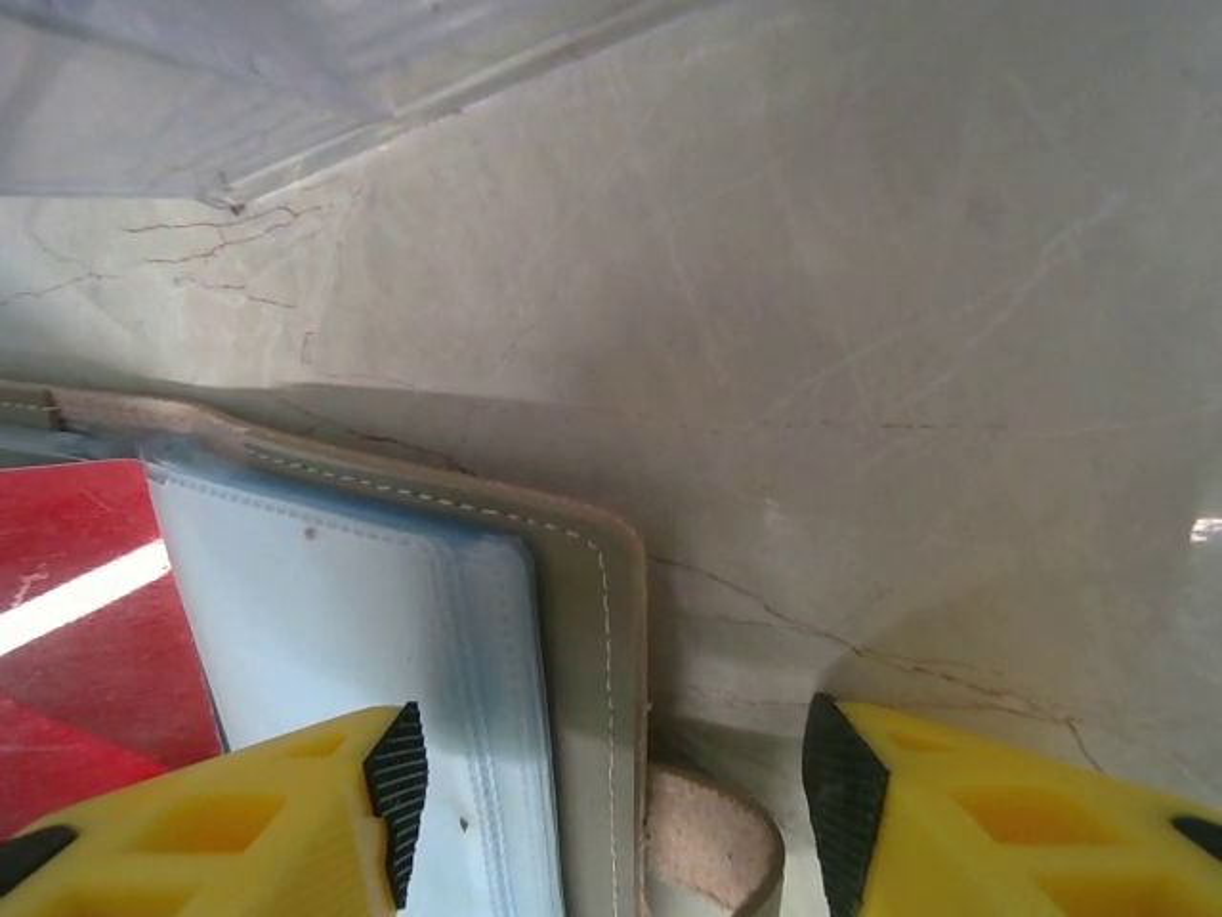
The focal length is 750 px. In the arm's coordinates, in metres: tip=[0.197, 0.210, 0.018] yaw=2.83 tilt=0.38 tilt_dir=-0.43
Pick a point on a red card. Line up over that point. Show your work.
Red card: pixel (77, 631)
Going straight down, the gripper lands at: (623, 725)
Error right in the image ≈ -0.098 m
Error up in the image ≈ -0.006 m (measured in the arm's xy plane; from this camera angle, the point appears above the landing spot)
Image right, in the arm's axes = (cos(yaw), sin(yaw)) = (cos(2.83), sin(2.83)) = (-0.952, 0.307)
Image up, in the arm's axes = (-sin(yaw), cos(yaw)) = (-0.307, -0.952)
Move = error right · image right + error up · image up = -0.098 · (-0.952, 0.307) + (-0.006) · (-0.307, -0.952) = (0.095, -0.024) m
New position = tip + move = (0.197, 0.210) + (0.095, -0.024) = (0.292, 0.186) m
Length of the move = √(0.095² + (-0.024)²) = 0.098 m
Lined up to begin with (within 0.02 m)? 0.098 ≥ 0.02, so no
